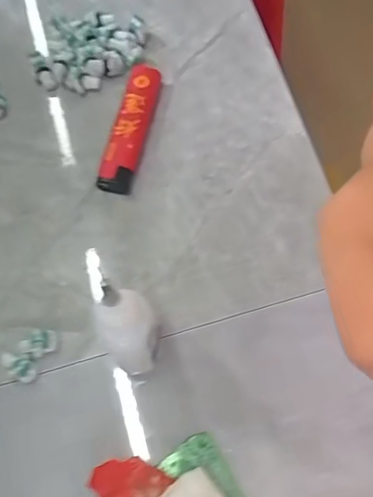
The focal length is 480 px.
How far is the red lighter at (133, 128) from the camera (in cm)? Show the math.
Endpoints: (152, 65), (110, 192)
Physical size ~ 7.6 cm
Size in pixels = sqrt((152 - 110)**2 + (192 - 65)**2) = 134 px
Depth = focal length * physical size / size in pixels = 480 * 7.6 / 134 = 27.2 cm
